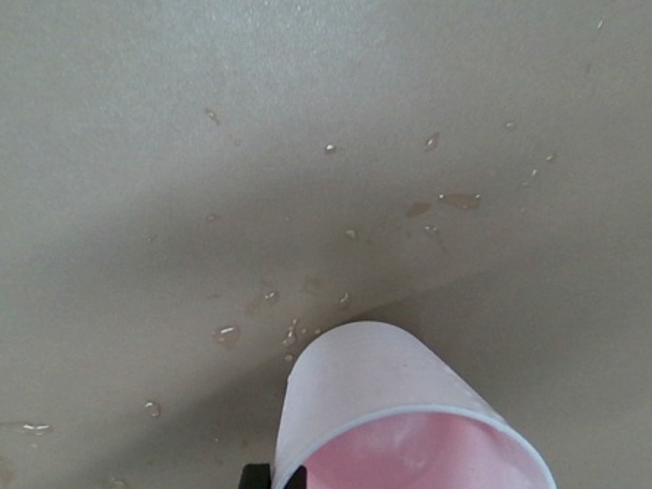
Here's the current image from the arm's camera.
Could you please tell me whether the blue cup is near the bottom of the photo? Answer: There is a cup near the bottom, but it is pink rather than blue.
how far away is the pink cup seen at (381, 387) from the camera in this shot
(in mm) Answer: 144 millimeters
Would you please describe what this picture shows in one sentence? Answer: A pale pink cup is at the bottom of the view, against a plain greyish-beige surface scattered with small drops of clear liquid.
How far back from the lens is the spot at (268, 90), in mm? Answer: 191 millimeters
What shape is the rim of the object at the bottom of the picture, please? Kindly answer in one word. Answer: Round
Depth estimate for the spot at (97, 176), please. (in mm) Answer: 191 millimeters
